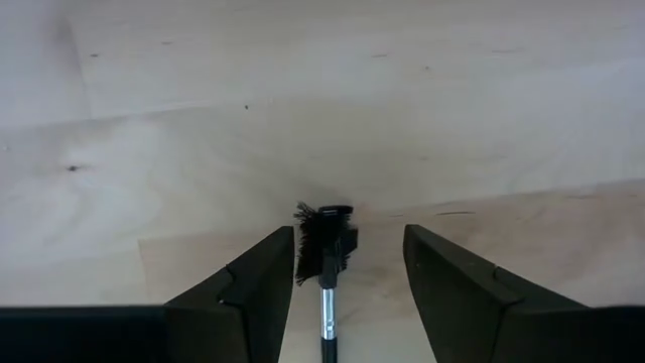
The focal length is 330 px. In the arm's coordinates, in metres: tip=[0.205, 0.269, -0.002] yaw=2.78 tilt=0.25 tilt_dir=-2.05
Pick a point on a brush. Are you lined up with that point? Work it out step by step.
Brush: pixel (325, 264)
Going straight down, the gripper lands at: (352, 235)
Gap right in the picture ≈ -0.010 m
Gap up in the picture ≈ -0.010 m
Picture right, in the arm's axes = (cos(yaw), sin(yaw)) = (cos(2.78), sin(2.78)) = (-0.935, 0.354)
Picture up, in the arm's axes = (-sin(yaw), cos(yaw)) = (-0.354, -0.935)
Move = gap right × picture right + gap up × picture up = -0.010 × (-0.935, 0.354) + (-0.010) × (-0.354, -0.935) = (0.013, 0.006) m
Goal = tip + move = (0.205, 0.269) + (0.013, 0.006) = (0.218, 0.275) m
Distance to move = √(0.013² + 0.006²) = 0.014 m
Lined up (within 0.02 m)? 0.014 < 0.02, so yes
